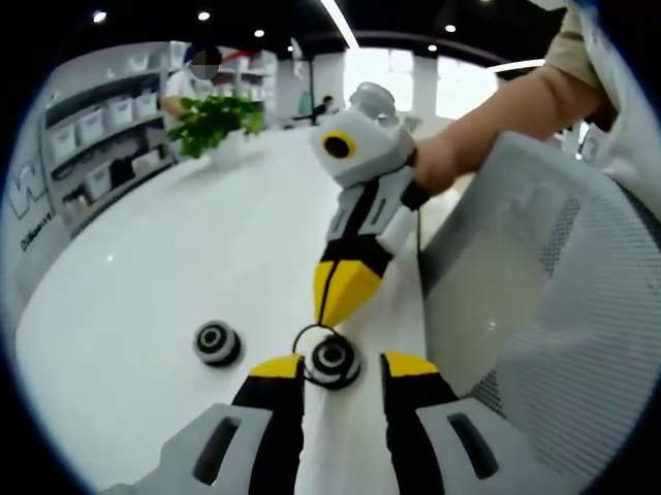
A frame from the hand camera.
Question: The point at (233, 83) and the wheel at (335, 362): which one is nearer to the camera?
Answer: The wheel at (335, 362).

Question: Depth of the point at (440, 80) minus depth of the point at (220, 171)? A rough figure will do.
Answer: About 268 centimetres.

Question: Ranking the point at (232, 235) and the point at (382, 424) by distance from the camera, which comes out farther?
Answer: Looks like the point at (232, 235).

Question: Estimate the distance from the camera to the point at (198, 216). A rough figure will do.
Answer: The depth is 38 centimetres.

